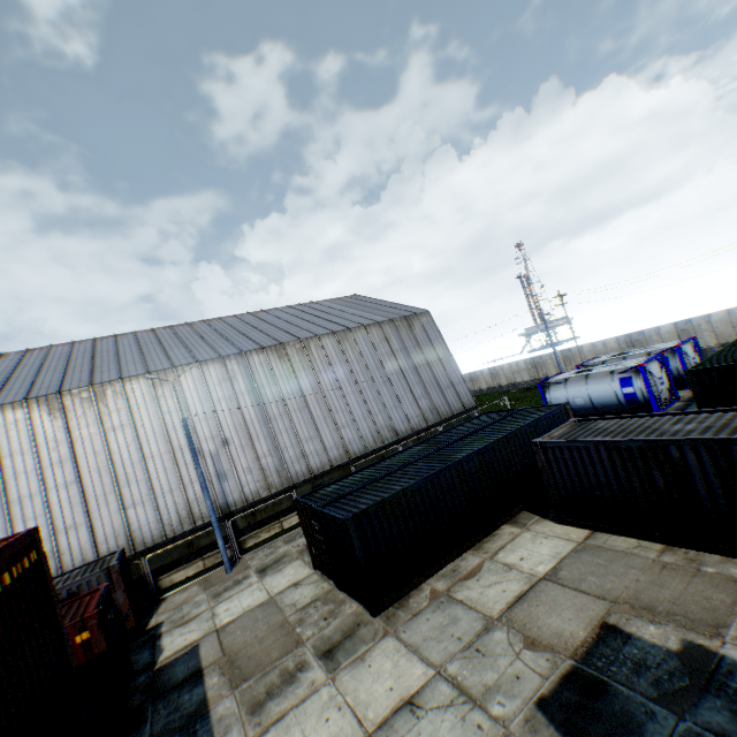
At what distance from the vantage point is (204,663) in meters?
11.4

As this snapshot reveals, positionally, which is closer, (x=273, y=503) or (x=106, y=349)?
(x=273, y=503)

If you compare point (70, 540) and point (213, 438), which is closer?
point (70, 540)

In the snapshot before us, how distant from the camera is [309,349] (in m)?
27.7

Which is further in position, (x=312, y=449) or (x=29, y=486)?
(x=312, y=449)

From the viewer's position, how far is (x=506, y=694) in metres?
7.29

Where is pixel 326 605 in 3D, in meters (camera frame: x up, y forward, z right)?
(-7.98, 12.43, -1.42)

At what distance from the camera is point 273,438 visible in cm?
2403

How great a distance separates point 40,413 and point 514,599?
23846mm

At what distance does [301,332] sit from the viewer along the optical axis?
2958 cm

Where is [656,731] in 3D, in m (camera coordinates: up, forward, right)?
(-5.80, 5.88, 4.61)

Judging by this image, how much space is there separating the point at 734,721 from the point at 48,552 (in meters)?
24.4

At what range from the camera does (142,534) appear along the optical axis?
19344 millimetres

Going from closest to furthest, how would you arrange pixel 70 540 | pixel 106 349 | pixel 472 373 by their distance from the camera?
1. pixel 70 540
2. pixel 106 349
3. pixel 472 373

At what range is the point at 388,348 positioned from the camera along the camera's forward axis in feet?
101

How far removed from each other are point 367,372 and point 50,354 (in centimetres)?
2375

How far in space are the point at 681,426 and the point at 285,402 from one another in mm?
20755

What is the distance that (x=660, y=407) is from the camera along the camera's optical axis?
71.3 feet

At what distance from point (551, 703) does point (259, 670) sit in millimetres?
7586

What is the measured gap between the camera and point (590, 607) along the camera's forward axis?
8.79 meters

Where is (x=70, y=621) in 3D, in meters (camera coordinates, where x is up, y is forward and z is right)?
(-7.05, 10.28, -8.31)

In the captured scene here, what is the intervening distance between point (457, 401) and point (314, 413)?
12667 millimetres

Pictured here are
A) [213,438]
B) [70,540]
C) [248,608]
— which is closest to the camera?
[248,608]
